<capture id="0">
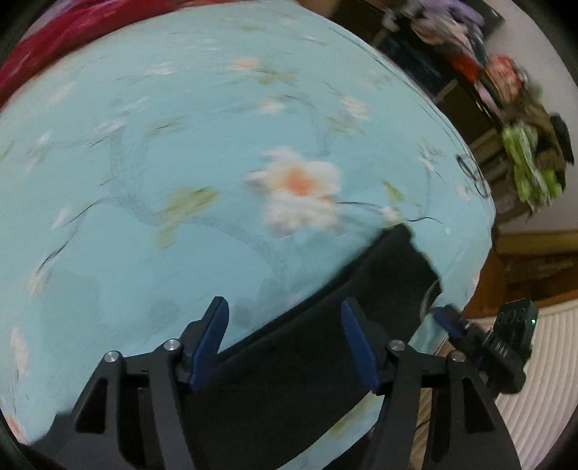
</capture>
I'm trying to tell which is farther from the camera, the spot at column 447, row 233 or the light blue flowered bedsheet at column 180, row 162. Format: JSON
{"result": "spot at column 447, row 233"}
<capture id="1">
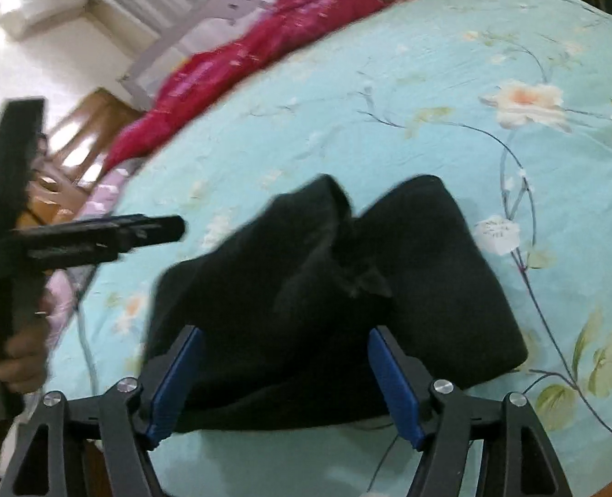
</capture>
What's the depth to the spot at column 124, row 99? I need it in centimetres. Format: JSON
{"result_cm": 152.3}
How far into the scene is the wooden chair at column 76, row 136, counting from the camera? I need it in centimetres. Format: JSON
{"result_cm": 115.4}
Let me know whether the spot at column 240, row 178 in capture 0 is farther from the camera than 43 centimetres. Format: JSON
{"result": false}
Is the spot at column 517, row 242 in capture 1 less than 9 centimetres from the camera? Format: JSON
{"result": false}
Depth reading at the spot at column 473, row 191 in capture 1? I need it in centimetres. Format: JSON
{"result_cm": 18.2}
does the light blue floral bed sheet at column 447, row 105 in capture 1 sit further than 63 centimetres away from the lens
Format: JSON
{"result": false}
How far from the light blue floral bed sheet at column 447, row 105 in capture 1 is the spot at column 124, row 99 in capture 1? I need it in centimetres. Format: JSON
{"result_cm": 214.0}
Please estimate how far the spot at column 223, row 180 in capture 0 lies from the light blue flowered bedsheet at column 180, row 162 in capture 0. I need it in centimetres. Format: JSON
{"result_cm": 5.2}
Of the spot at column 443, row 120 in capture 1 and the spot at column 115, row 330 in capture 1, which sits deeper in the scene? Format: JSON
{"result": "spot at column 115, row 330 in capture 1"}
